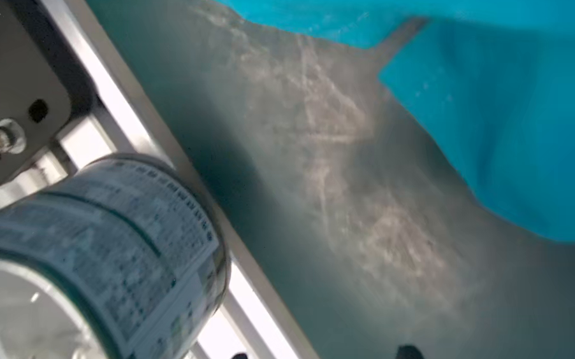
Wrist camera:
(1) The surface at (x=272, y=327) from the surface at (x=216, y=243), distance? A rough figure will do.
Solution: Just about 40 mm.
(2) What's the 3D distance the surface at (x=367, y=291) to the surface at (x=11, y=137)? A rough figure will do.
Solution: Close to 136 mm.
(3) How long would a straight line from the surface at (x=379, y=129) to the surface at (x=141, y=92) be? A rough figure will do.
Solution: They're about 84 mm apart.
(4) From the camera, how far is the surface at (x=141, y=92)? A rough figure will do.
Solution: 151 mm, roughly.
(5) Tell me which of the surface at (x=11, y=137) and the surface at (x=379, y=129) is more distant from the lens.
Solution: The surface at (x=11, y=137) sits farther back.
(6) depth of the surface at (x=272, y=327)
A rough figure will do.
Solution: 170 mm, roughly.
